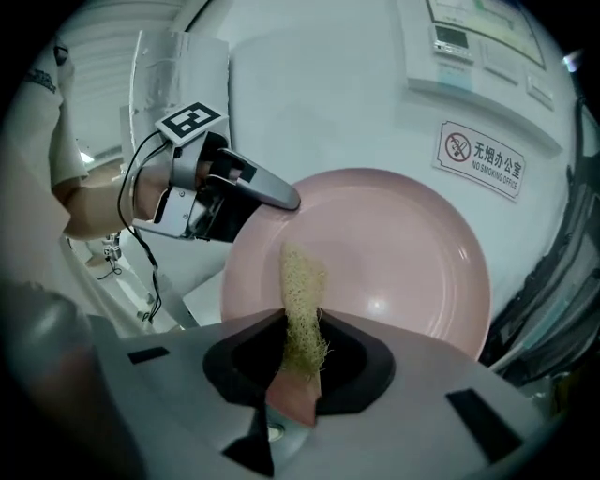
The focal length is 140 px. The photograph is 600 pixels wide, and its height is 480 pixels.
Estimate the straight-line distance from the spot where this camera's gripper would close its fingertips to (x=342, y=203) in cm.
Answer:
12.8

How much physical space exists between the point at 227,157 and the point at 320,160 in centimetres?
32.0

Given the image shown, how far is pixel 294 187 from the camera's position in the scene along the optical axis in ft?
0.576

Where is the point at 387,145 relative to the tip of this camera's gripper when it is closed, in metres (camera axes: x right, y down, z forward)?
(0.215, -0.279, 0.164)

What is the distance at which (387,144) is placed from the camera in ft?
0.884

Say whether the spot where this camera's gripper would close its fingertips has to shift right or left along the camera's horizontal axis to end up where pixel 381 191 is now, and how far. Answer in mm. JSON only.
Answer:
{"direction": "right", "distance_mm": 101}

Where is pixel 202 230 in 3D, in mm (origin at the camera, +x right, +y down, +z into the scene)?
(-117, -12, 150)

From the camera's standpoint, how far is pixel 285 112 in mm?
351

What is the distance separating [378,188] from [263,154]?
18.05 inches

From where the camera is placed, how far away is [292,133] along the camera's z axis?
377 millimetres

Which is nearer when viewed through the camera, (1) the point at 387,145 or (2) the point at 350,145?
(1) the point at 387,145

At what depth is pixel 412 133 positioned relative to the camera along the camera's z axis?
22.5cm

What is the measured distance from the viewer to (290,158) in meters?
0.420

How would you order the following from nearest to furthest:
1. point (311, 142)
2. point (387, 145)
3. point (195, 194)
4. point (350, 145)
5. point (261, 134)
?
point (195, 194) < point (387, 145) < point (350, 145) < point (311, 142) < point (261, 134)

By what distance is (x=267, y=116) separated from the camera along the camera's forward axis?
38.2cm

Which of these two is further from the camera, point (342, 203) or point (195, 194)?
point (342, 203)

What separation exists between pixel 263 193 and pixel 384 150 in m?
0.326

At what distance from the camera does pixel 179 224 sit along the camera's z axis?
112mm

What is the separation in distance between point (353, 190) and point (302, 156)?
12.16 inches

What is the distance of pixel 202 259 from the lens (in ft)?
1.515

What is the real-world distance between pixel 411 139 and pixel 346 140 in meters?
0.159

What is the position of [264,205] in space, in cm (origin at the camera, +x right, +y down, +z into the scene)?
(-4.1, -4.0, 15.8)

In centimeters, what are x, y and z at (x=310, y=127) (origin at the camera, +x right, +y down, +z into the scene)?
(2.9, -32.2, 34.3)

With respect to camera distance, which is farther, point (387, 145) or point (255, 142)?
point (255, 142)

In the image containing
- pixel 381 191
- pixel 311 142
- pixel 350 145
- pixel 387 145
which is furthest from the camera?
pixel 311 142

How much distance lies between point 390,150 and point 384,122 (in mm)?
70
